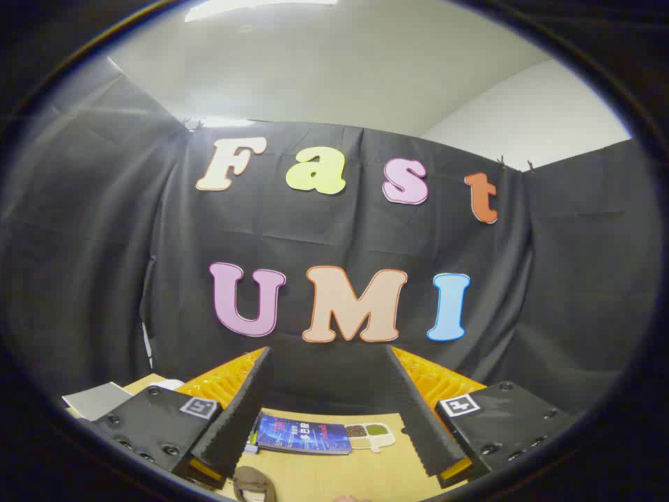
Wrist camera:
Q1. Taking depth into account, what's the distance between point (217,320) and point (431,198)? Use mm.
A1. 1060 mm

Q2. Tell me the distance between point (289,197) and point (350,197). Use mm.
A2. 236 mm

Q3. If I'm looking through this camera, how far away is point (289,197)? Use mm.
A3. 859 mm

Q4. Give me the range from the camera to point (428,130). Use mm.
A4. 2126 mm

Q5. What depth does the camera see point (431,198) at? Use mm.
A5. 897 mm

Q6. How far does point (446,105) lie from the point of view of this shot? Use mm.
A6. 1656 mm

